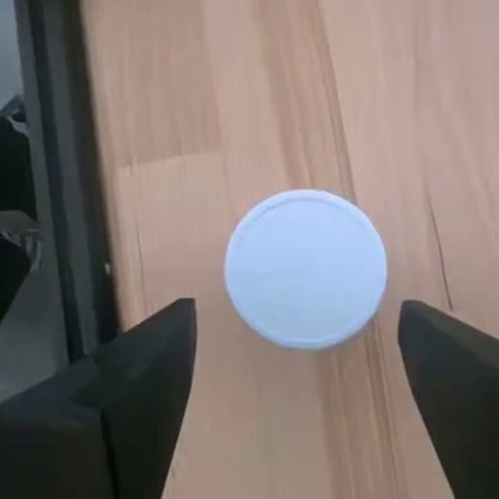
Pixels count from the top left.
Fingertips: closer than 4 centimeters to the white cap @ <305, 261>? Return JSON.
Answer: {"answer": true}
